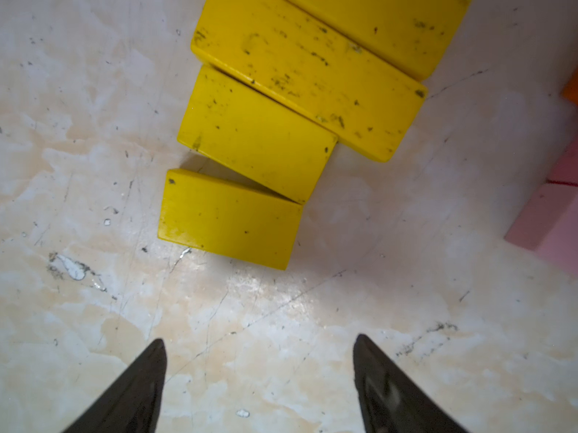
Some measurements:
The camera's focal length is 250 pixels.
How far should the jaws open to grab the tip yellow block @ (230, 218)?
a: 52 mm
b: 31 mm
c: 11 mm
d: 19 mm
b
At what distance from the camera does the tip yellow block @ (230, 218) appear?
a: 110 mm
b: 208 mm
a
